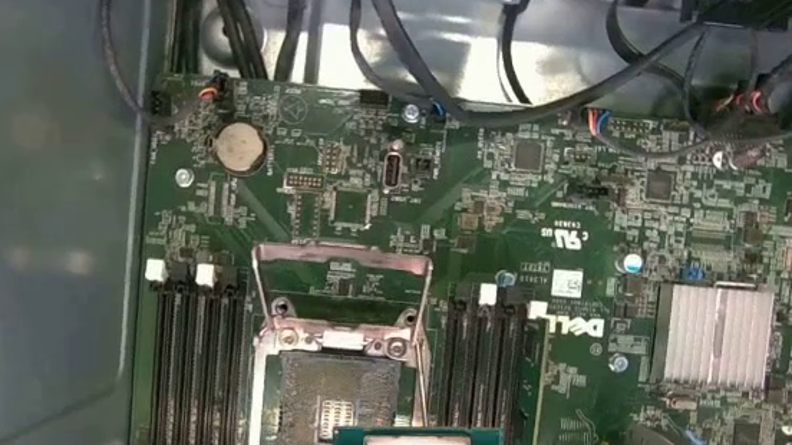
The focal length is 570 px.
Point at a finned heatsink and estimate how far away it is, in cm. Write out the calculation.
Location: (712, 330)
Opposite edges: (657, 330), (768, 341)
Size in pixels = sqrt((768 - 657)**2 + (341 - 330)**2) = 112 px
Real size ~ 4.7 cm
Depth = focal length * real size / size in pixels = 570 * 4.7 / 112 = 23.9 cm
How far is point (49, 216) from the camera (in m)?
0.181
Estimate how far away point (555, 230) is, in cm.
24.8
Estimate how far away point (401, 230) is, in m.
0.248
